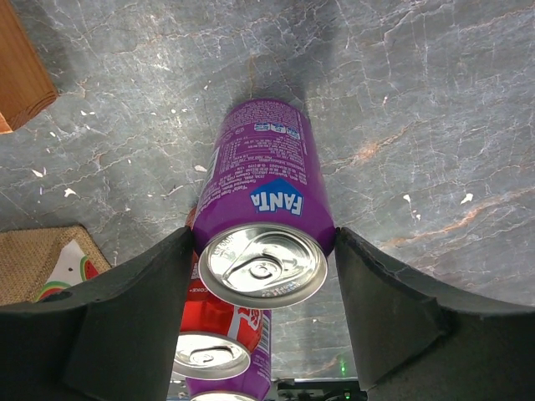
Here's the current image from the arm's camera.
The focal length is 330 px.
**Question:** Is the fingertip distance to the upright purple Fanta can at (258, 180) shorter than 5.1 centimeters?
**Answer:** yep

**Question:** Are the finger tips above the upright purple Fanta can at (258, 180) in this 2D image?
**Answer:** nope

